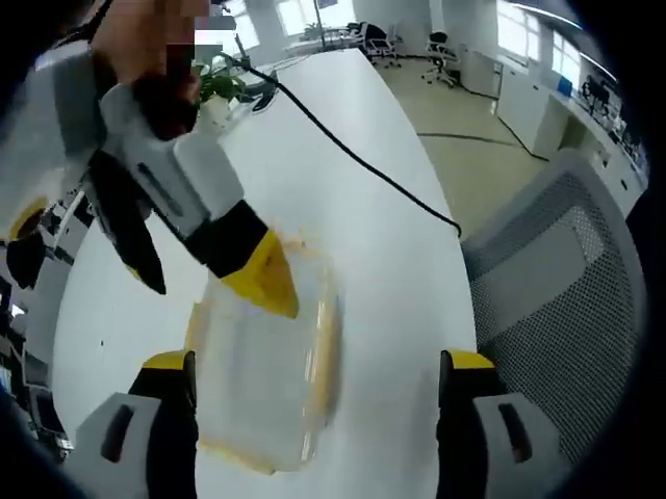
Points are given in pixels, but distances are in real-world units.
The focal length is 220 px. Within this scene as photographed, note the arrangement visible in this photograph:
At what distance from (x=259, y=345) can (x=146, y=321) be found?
21.5cm

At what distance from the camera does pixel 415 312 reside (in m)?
0.20

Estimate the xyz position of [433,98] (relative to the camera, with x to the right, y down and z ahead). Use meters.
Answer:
(1.403, -2.032, 2.141)

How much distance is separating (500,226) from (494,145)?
2283 mm

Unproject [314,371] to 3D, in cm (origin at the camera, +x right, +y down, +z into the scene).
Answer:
(-1.2, 11.5, 18.8)

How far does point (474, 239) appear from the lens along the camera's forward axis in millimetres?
215

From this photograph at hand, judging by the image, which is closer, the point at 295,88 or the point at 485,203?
the point at 295,88

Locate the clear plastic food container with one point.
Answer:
[261, 385]

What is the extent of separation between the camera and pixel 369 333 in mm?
199

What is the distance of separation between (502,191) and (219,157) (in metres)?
1.89

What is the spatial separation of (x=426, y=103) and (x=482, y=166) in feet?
4.27

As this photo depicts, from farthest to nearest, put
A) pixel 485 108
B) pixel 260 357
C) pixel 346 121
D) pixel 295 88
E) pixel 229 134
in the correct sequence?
1. pixel 485 108
2. pixel 295 88
3. pixel 229 134
4. pixel 346 121
5. pixel 260 357

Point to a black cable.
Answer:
(353, 156)

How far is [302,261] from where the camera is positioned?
25.2 centimetres

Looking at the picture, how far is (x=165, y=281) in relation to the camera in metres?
0.28

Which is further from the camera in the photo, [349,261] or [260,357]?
[349,261]

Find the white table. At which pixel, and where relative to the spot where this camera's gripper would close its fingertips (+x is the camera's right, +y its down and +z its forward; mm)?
(385, 259), offset (66, -42, 111)

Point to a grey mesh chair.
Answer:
[561, 282]

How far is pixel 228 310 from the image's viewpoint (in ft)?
0.77

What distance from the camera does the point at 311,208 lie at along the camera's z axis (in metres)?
0.29

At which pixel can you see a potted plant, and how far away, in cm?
(219, 83), 38.9 cm

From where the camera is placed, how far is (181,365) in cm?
7.1
